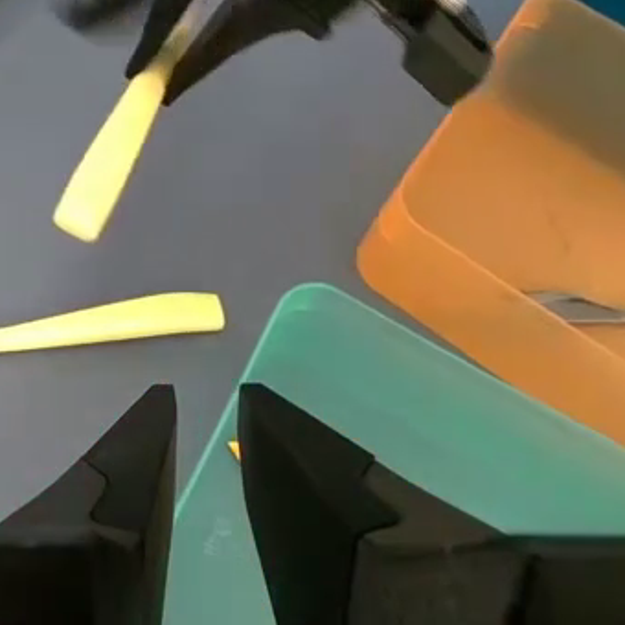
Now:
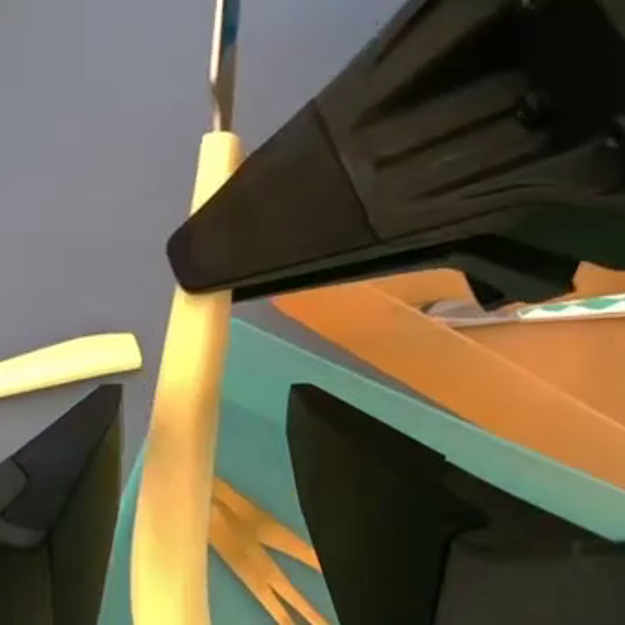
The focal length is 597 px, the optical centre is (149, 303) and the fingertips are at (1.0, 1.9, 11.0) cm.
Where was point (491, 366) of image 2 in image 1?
[590, 355]
